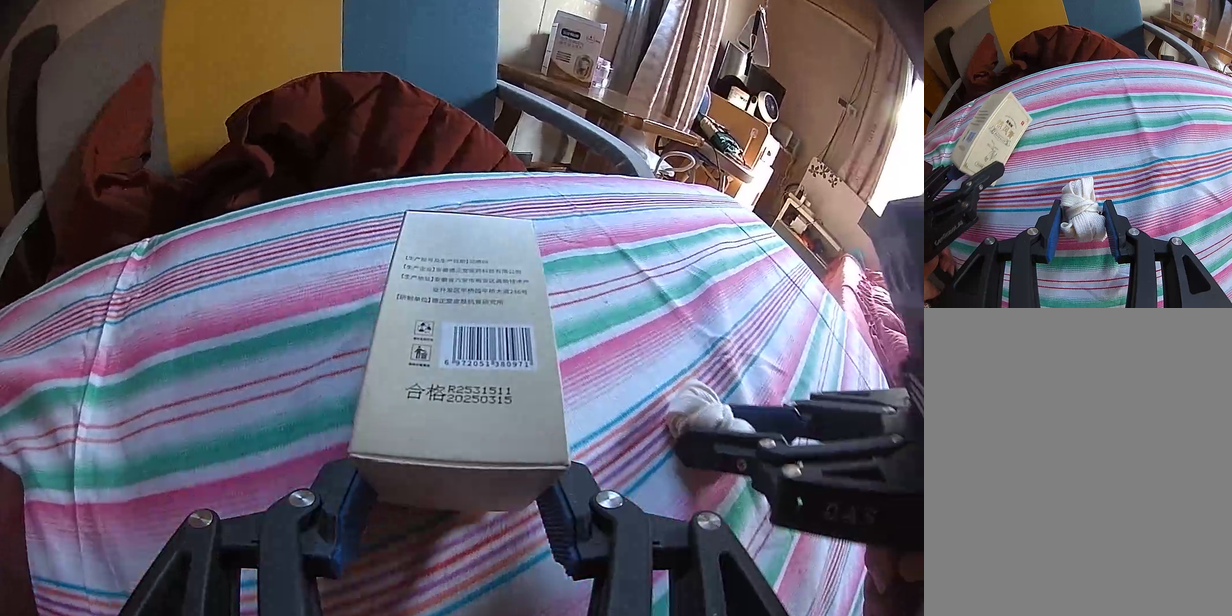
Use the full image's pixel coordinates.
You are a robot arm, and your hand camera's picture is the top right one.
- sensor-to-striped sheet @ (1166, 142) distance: 14 cm
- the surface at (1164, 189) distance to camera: 12 cm
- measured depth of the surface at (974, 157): 12 cm
